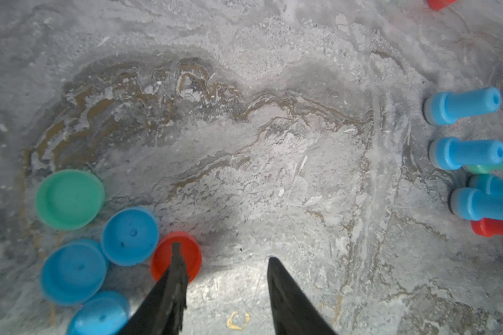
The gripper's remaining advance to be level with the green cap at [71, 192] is 1.4 centimeters.
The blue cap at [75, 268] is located 7.3 centimeters from the end effector's fingertips.
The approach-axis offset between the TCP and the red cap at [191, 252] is 1.2 centimeters.
